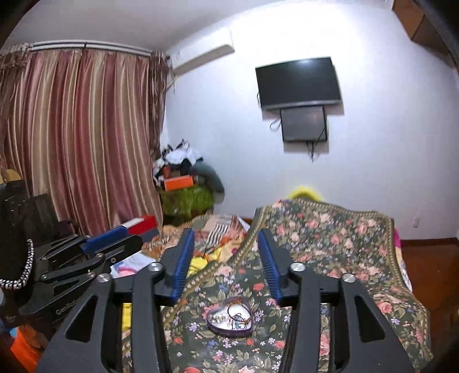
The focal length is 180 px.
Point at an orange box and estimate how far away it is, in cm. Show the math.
Pixel: (178, 183)
Endpoints: (164, 185), (193, 180)
Span in the image = √((193 - 164)² + (185 - 180)²) = 29 px
Real span ≈ 28.4 cm
Depth = focal length · real span / span in the image = 180 · 28.4 / 29 = 176.3 cm
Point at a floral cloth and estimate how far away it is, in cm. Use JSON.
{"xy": [330, 244], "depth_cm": 61.6}
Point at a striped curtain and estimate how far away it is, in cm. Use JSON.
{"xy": [80, 135], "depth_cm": 124.6}
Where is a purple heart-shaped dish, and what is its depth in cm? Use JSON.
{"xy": [230, 320], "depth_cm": 30.4}
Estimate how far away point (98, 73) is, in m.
1.280
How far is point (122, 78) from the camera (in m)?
1.552
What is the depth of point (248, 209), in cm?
188.9
